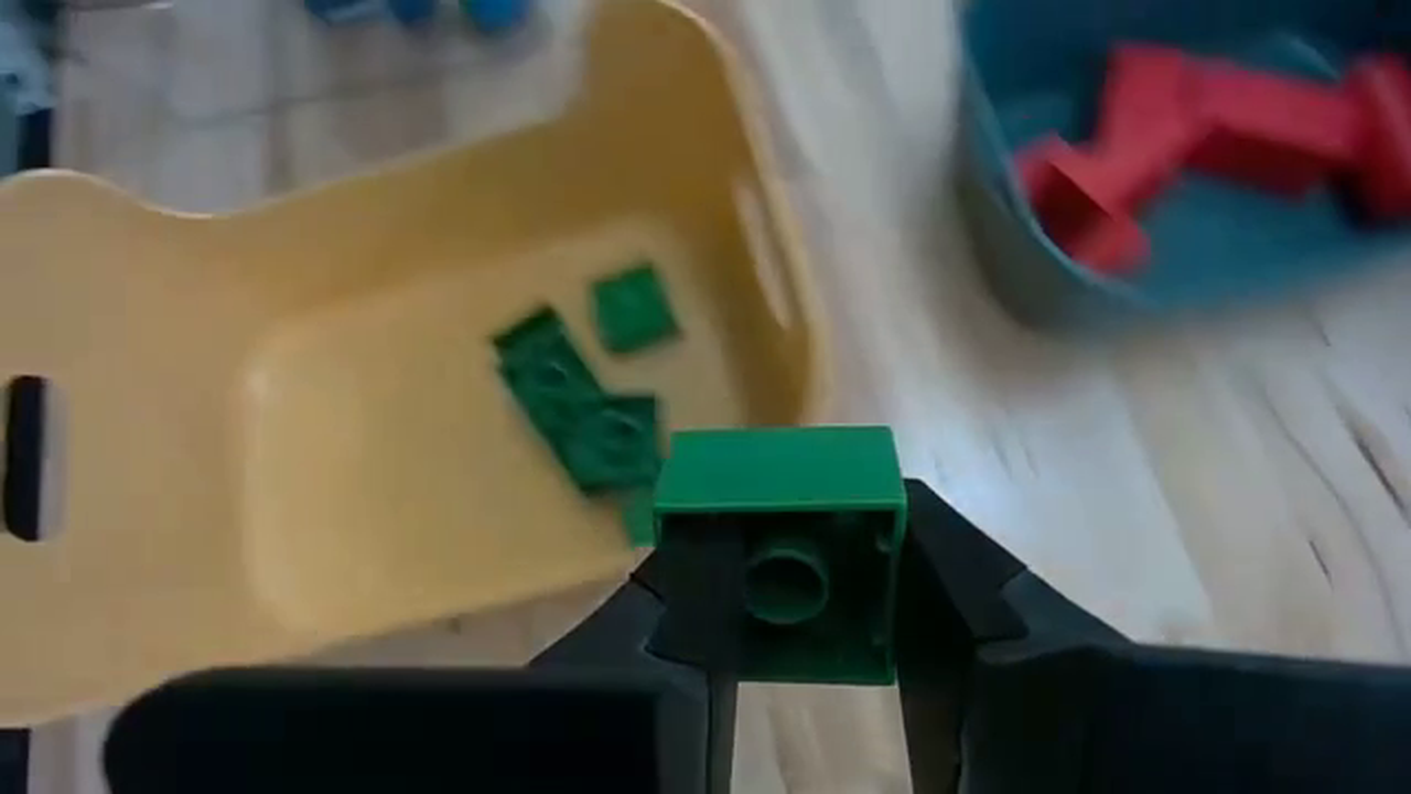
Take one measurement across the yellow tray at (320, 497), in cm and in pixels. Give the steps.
Real span ≈ 18.2 cm
Edges: (311, 190), (438, 613)
Apparent span = sqrt((438 - 311)^2 + (613 - 190)^2) = 442 px
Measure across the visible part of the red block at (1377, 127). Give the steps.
Real span ≈ 6.5 cm
Edges: (1377, 56), (1377, 217)
Apparent span = 217 - 56 = 161 px
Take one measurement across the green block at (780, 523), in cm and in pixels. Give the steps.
Real span ≈ 3.3 cm
Edges: (780, 428), (780, 680)
Apparent span = 680 - 428 = 252 px
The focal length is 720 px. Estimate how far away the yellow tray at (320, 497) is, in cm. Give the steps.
Distance from the camera = focal length * real span / apparent span = 720 * 18.2 / 442 = 29.6 cm
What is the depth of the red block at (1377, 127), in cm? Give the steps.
Distance from the camera = focal length * real span / apparent span = 720 * 6.5 / 161 = 29.1 cm
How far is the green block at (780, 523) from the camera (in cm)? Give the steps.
Distance from the camera = focal length * real span / apparent span = 720 * 3.3 / 252 = 9.4 cm
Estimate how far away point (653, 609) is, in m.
0.069
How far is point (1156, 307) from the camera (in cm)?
24.8
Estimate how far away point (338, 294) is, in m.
0.339
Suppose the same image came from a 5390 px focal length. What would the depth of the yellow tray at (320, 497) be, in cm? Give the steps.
Distance from the camera = focal length * real span / apparent span = 5390 * 18.2 / 442 = 221.9 cm
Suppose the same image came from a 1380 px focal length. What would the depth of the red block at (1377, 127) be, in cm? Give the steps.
Distance from the camera = focal length * real span / apparent span = 1380 * 6.5 / 161 = 55.7 cm
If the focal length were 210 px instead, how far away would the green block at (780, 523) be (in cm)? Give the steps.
Distance from the camera = focal length * real span / apparent span = 210 * 3.3 / 252 = 2.8 cm
